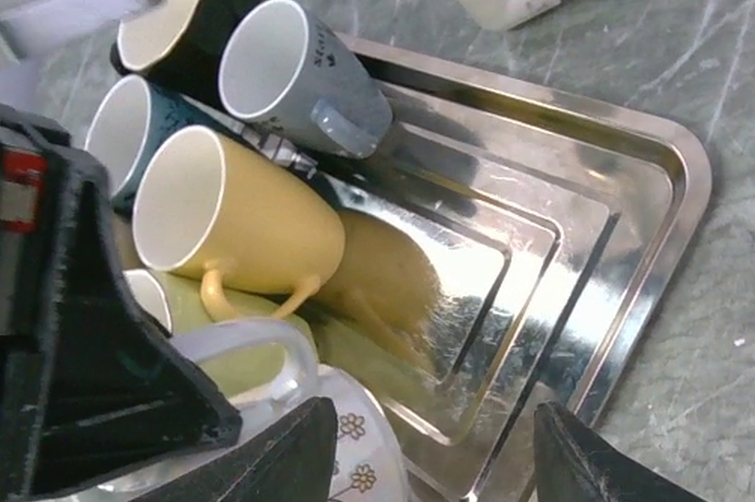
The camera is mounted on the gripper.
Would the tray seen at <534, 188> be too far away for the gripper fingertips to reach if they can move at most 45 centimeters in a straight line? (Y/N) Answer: N
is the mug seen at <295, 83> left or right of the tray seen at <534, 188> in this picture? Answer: left
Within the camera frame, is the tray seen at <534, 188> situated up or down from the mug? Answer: down
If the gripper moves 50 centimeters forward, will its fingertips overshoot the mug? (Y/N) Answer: Y
